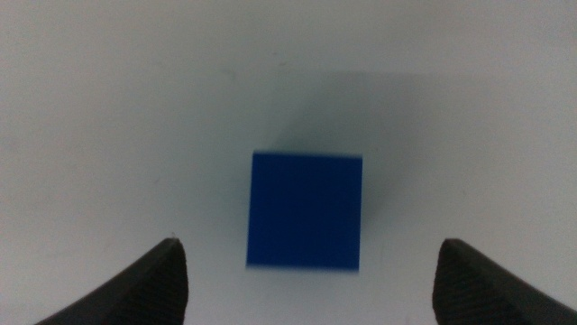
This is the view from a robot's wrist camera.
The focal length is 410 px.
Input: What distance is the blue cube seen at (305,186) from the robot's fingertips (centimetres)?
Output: 6.3
